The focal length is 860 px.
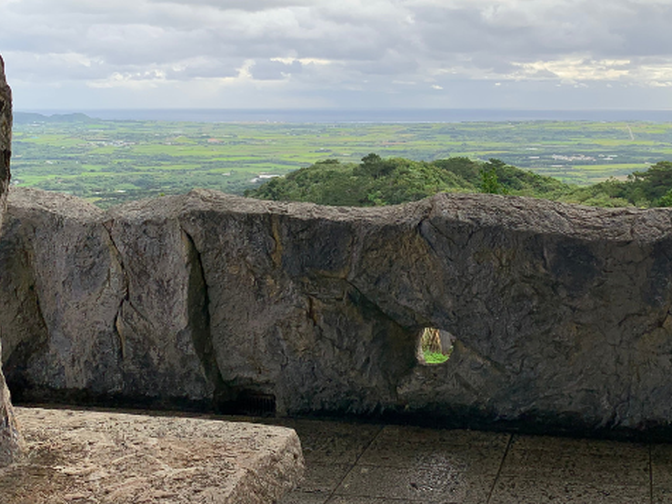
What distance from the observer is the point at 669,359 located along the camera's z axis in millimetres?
4249

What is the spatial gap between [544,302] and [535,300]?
5 centimetres

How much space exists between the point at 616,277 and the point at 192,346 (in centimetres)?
234

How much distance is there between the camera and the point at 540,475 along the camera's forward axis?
4095 millimetres

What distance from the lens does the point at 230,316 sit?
4943 millimetres

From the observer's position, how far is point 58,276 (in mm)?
5196

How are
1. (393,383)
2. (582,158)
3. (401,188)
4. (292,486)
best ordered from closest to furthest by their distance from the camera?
1. (292,486)
2. (393,383)
3. (401,188)
4. (582,158)

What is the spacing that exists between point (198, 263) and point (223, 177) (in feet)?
6.47

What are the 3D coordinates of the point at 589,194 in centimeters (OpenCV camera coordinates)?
(212, -48, 702)

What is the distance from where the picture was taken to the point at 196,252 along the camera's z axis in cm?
492

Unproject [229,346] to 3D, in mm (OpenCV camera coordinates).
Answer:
(-586, 523, 4985)

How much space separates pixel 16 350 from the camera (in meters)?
5.33

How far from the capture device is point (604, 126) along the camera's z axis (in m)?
9.01

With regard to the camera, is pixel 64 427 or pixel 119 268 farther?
pixel 119 268

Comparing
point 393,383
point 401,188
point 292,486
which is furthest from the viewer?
point 401,188

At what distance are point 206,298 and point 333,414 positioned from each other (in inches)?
37.8

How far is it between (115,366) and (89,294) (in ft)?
1.43

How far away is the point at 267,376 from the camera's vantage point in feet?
16.3

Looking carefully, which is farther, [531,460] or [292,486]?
[531,460]

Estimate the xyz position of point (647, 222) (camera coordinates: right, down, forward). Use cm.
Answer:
(158, -15, 424)

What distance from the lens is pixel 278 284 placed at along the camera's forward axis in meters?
4.79

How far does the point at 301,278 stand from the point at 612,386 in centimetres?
173

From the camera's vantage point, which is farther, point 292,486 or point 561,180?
point 561,180
